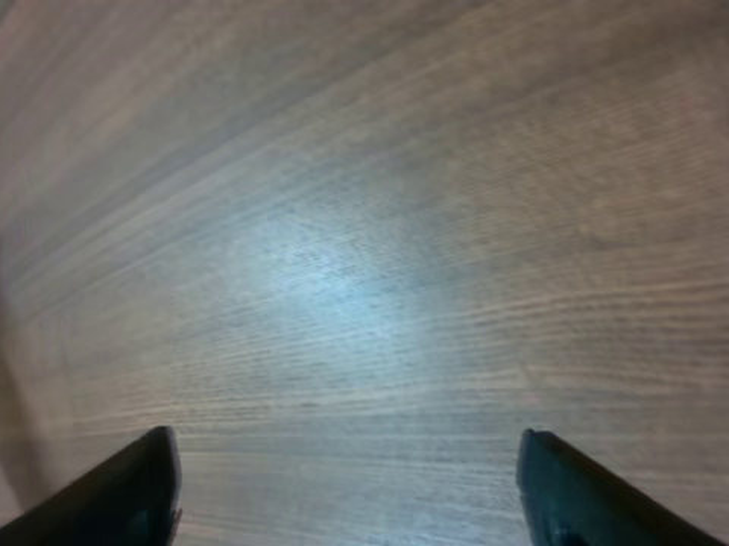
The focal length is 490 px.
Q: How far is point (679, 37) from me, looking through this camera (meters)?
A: About 0.151 m
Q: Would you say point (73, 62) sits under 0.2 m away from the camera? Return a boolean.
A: False
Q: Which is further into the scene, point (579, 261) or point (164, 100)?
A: Point (164, 100)
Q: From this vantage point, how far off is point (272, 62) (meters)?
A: About 0.250 m
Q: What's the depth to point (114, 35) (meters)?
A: About 0.337 m
